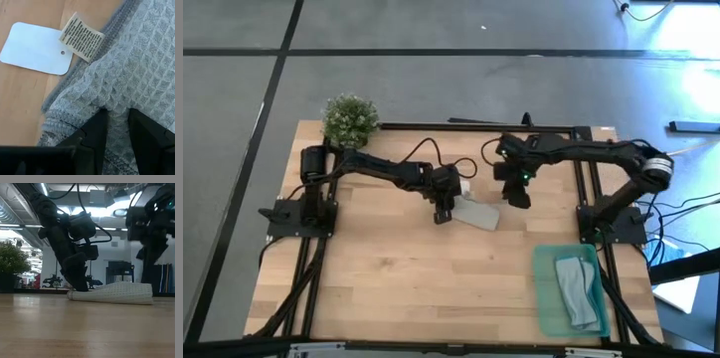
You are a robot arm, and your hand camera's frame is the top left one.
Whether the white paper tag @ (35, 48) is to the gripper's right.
no

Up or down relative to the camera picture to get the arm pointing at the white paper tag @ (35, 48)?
up

